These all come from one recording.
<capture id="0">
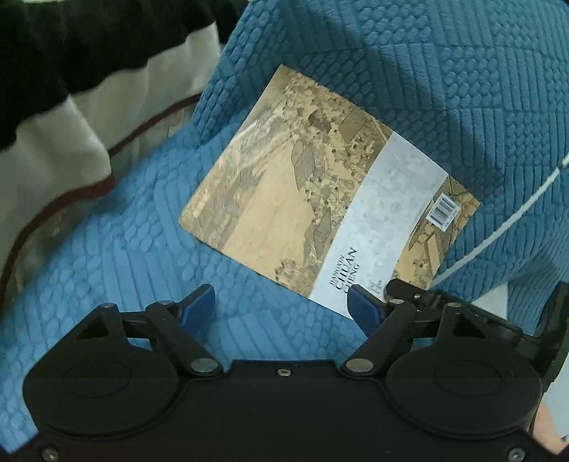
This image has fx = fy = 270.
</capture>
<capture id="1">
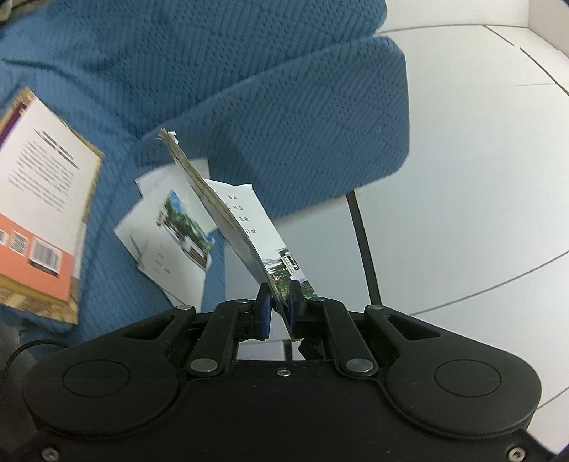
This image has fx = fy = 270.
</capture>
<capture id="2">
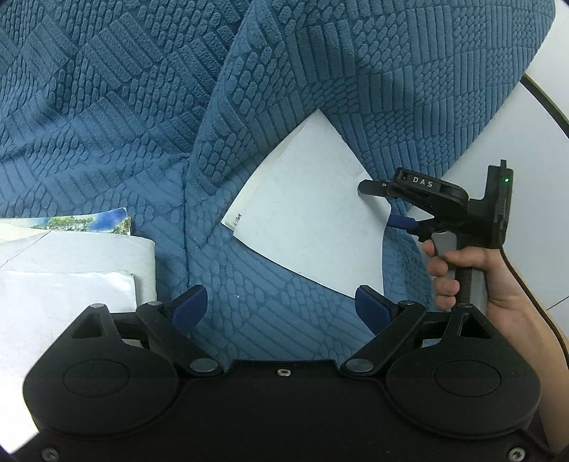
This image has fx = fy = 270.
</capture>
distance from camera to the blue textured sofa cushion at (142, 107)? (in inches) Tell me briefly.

Its depth is about 9.1 in.

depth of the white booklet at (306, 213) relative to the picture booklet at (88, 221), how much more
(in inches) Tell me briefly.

Just about 5.7 in.

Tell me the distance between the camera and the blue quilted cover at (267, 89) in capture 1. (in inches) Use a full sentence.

The blue quilted cover at (267, 89) in capture 1 sits about 16.0 in away.

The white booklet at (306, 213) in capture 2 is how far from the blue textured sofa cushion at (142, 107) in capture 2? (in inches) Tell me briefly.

About 8.6 in, straight-line.

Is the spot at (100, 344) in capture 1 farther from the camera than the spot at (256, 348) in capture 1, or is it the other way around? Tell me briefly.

The spot at (256, 348) in capture 1 is deeper.

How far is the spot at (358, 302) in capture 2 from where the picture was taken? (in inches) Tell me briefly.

Close to 5.2 in.

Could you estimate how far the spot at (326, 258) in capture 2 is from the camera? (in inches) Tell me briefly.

It's roughly 11.4 in from the lens.

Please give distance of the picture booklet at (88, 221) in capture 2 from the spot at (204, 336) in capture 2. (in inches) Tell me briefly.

Just about 4.9 in.

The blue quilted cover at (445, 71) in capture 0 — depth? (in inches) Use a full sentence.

The camera is 6.9 in from the blue quilted cover at (445, 71) in capture 0.

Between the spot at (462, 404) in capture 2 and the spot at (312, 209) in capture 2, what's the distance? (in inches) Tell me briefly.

roughly 11.0 in

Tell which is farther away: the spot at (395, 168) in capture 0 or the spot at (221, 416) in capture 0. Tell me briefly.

It would be the spot at (395, 168) in capture 0.

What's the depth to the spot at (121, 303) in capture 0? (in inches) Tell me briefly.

Maybe 6.3 in.

